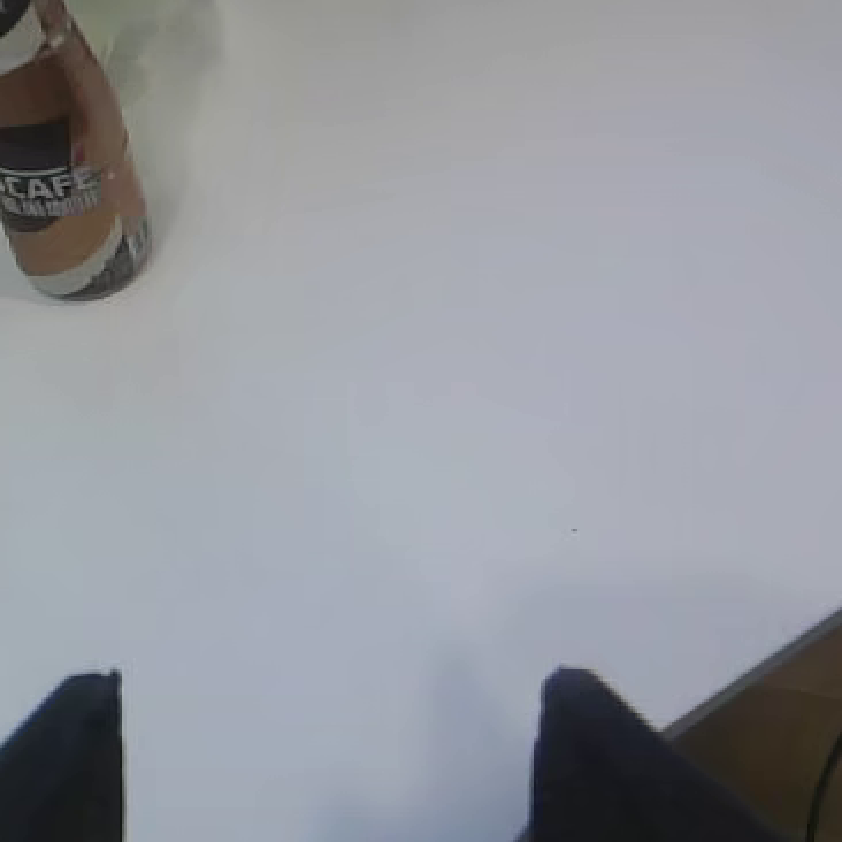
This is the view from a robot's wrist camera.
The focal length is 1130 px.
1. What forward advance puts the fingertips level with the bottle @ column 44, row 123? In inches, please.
12.5
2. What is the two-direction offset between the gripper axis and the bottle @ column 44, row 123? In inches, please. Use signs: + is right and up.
(-3.8, 1.5)
